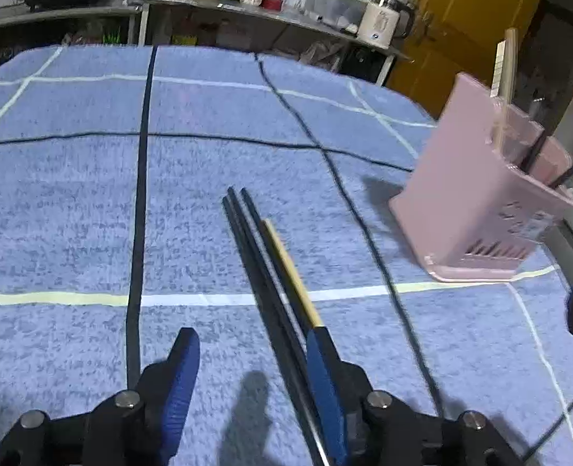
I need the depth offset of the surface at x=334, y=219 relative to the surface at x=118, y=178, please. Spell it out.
four centimetres
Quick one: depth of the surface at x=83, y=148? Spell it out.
twenty-two centimetres
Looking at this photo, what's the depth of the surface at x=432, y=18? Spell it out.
one hundred nineteen centimetres
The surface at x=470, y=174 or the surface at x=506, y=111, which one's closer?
the surface at x=506, y=111
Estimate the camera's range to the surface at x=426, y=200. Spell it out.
twenty-six centimetres
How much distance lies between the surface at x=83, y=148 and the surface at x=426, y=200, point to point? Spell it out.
twenty-eight centimetres
